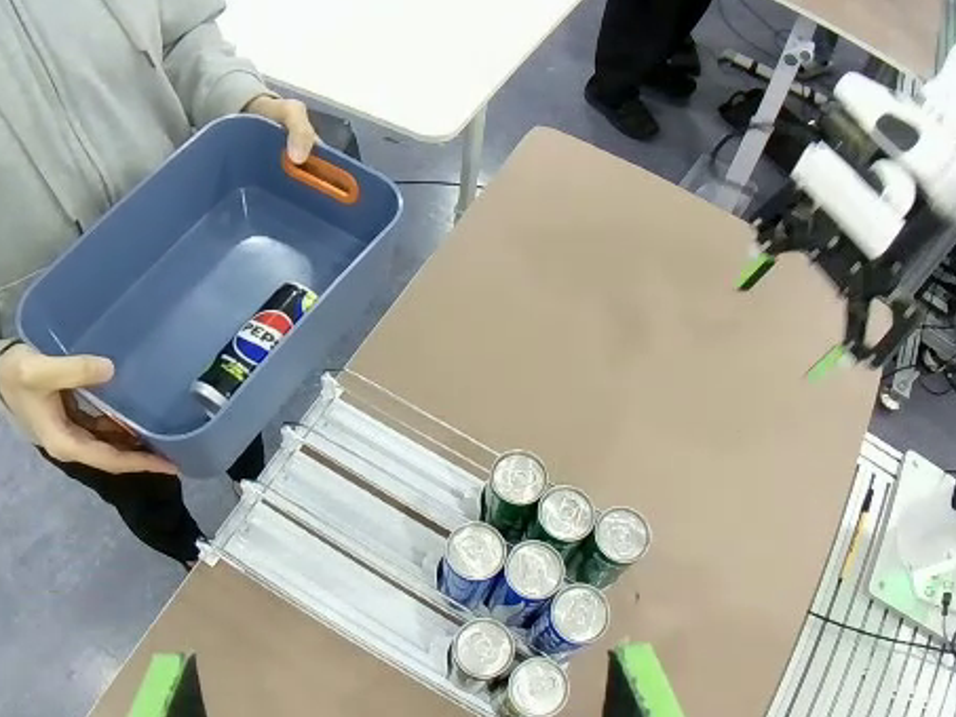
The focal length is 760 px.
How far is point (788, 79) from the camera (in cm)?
148.8
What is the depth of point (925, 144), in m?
0.38
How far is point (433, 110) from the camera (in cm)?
106.5
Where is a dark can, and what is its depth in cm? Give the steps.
Location: (283, 311)
Edge pixels: (202, 401), (303, 288)
Apparent size = √((303 - 202)² + (401 - 288)²) = 152 px
Real size ≈ 12.7 cm
Depth = focal length · real size / apparent size = 760 · 12.7 / 152 = 63.5 cm
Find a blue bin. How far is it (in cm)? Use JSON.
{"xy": [157, 285], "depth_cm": 64.1}
